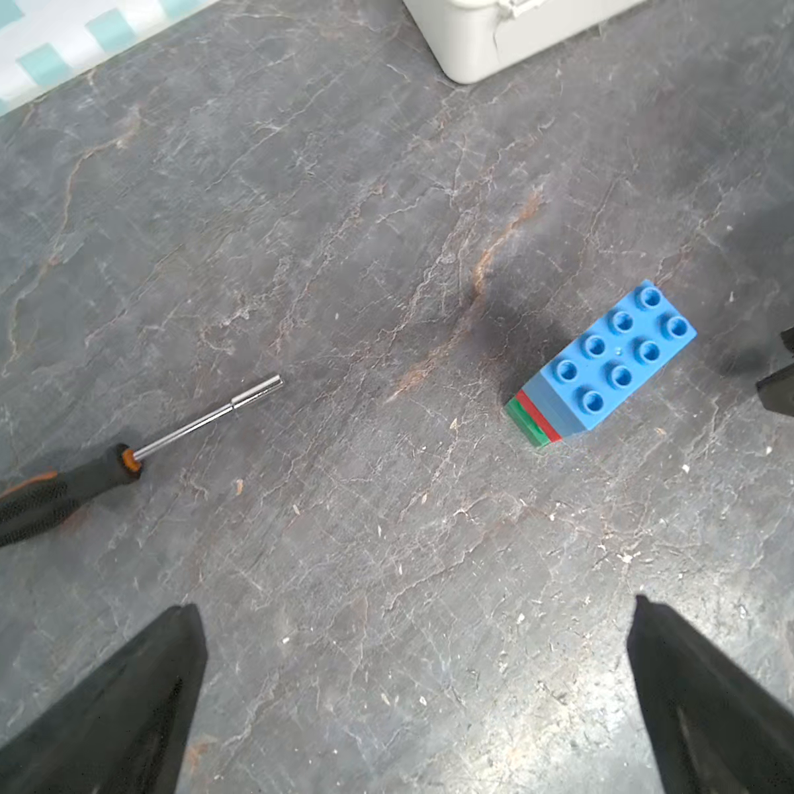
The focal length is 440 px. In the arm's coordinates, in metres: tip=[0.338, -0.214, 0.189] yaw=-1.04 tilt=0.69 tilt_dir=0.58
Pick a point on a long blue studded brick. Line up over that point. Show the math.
Long blue studded brick: at (642, 332)
Going straight down, the gripper lands at: (421, 545)
Error right in the image ≈ 0.097 m
Error up in the image ≈ 0.092 m
Image right, in the arm's axes = (cos(yaw), sin(yaw)) = (cos(-1.04), sin(-1.04)) = (0.506, -0.862)
Image up, in the arm's axes = (-sin(yaw), cos(yaw)) = (0.862, 0.506)
Move = error right × image right + error up × image up = 0.097 × (0.506, -0.862) + 0.092 × (0.862, 0.506) = (0.128, -0.037) m
Goal = tip + move = (0.338, -0.214) + (0.128, -0.037) = (0.466, -0.251) m
Distance to move = √(0.128² + (-0.037)²) = 0.133 m
Already lined up (within 0.02 m)? 0.133 ≥ 0.02, so no
